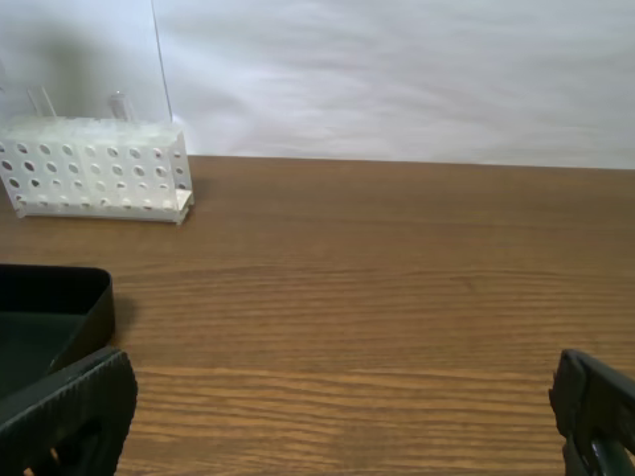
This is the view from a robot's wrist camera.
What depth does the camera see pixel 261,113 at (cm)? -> around 59.5 cm
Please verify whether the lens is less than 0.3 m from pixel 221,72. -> no
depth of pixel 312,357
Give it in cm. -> around 31.8 cm
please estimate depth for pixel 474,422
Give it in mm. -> around 272 mm
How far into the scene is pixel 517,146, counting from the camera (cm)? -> around 60.2 cm
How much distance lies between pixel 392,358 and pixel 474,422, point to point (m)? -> around 0.070 m
